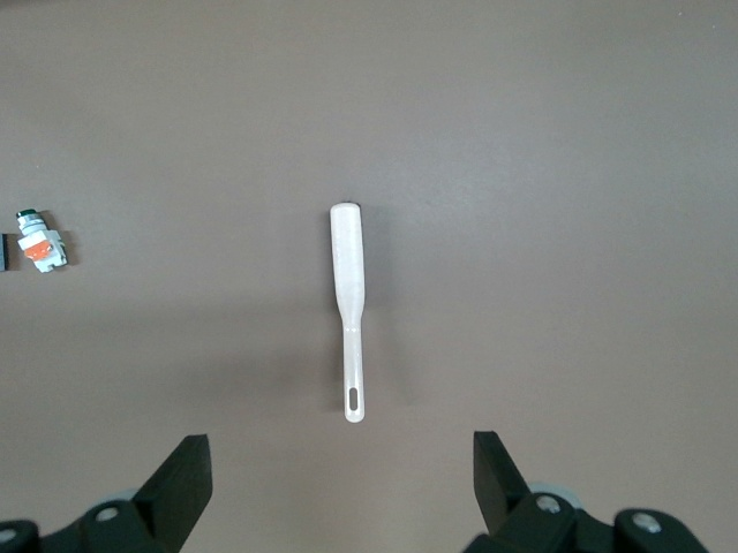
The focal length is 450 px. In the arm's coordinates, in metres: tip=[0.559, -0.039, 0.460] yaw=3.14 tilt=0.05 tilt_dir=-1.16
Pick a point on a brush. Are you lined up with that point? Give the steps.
Brush: at (349, 310)
Spot straight below the gripper: (367, 297)
Gap right in the picture ≈ -0.021 m
Gap up in the picture ≈ -0.012 m
Picture right, in the arm's axes = (cos(yaw), sin(yaw)) = (cos(3.14), sin(3.14)) = (-1.000, 0.002)
Picture up, in the arm's axes = (-sin(yaw), cos(yaw)) = (-0.002, -1.000)
Move = gap right · picture right + gap up · picture up = -0.021 · (-1.000, 0.002) + (-0.012) · (-0.002, -1.000) = (0.021, 0.012) m
Target = tip + move = (0.559, -0.039) + (0.021, 0.012) = (0.580, -0.027) m
Distance to move = √(0.021² + 0.012²) = 0.024 m
Lined up (within 0.02 m)? 0.024 ≥ 0.02, so no
